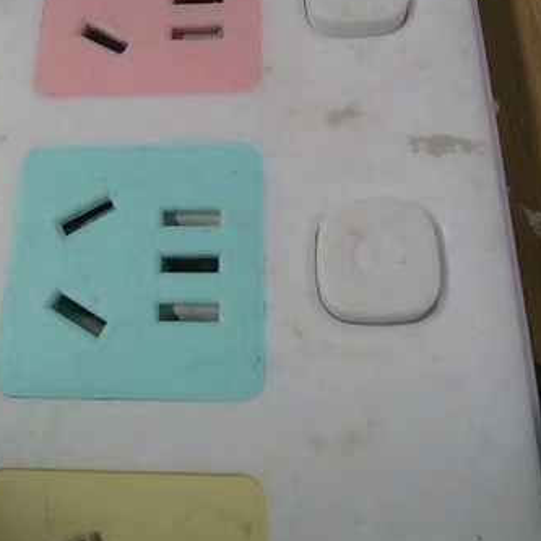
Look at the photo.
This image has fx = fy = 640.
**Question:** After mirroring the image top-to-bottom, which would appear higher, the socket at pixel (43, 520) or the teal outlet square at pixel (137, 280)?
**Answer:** the socket

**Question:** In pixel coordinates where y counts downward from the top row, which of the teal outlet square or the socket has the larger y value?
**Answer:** the socket

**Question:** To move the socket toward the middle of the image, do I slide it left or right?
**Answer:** right

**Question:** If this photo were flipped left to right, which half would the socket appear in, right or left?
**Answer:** right

